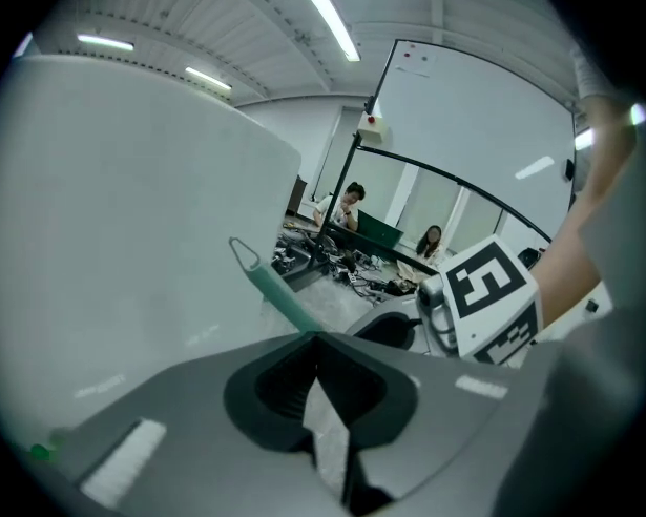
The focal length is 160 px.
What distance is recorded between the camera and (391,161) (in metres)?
2.47

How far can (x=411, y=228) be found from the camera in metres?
2.52

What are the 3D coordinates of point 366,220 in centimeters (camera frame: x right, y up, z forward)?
(55.2, 49.0, 196.9)

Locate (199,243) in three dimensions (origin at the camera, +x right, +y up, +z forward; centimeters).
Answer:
(-15.3, 1.9, 16.4)

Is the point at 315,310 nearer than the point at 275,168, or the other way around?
the point at 275,168

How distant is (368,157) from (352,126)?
27.98 inches

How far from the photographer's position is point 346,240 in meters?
1.68

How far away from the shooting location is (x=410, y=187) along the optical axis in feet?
7.93

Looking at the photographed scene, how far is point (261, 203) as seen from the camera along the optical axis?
0.23 metres

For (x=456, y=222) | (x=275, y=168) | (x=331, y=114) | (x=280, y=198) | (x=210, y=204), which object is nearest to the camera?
(x=210, y=204)

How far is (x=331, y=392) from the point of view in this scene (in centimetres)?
8.2

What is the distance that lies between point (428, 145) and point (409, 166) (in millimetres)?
2350

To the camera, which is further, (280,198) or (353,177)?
(353,177)

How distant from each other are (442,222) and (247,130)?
10.121 ft

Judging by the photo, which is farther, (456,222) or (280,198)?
(456,222)

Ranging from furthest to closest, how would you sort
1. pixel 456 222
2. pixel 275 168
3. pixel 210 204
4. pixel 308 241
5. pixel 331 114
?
pixel 331 114 > pixel 456 222 > pixel 308 241 > pixel 275 168 > pixel 210 204

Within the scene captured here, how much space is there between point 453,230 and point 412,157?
2.35 meters

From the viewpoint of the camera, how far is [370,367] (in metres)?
0.06

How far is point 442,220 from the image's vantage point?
2327 millimetres

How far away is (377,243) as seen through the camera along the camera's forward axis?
73.8cm

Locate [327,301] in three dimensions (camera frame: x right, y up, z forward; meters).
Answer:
(0.024, -0.240, 0.875)

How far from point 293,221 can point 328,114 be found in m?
2.32

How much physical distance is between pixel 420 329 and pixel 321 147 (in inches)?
135.04
